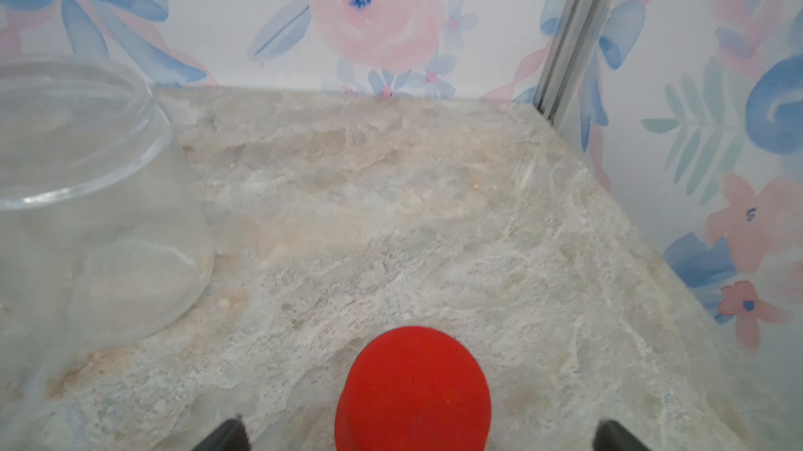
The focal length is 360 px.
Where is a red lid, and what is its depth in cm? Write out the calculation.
Pixel: (414, 409)
Edge pixels: (340, 396), (484, 444)
Size in pixels = √((484 − 340)² + (444 − 396)²) = 152 px
Real size ≈ 6.2 cm
Distance = focal length × real size ÷ size in pixels = 360 × 6.2 ÷ 152 = 14.7 cm
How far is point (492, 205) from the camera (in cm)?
30.7
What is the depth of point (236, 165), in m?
0.29
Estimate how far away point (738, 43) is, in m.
0.27
